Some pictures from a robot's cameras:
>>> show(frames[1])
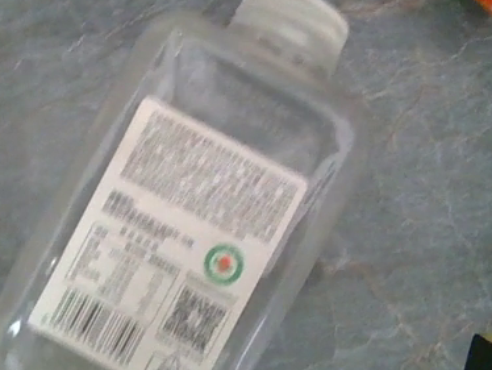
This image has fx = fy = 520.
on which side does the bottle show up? Left.
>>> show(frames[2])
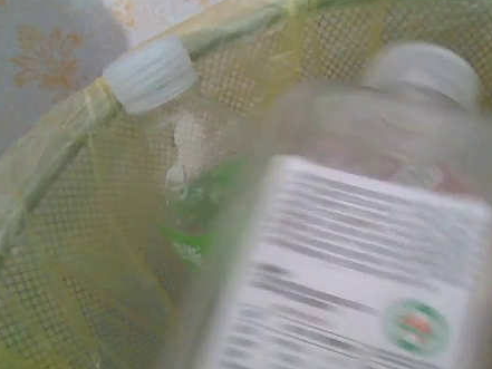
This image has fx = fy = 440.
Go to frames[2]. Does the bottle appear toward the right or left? Right.
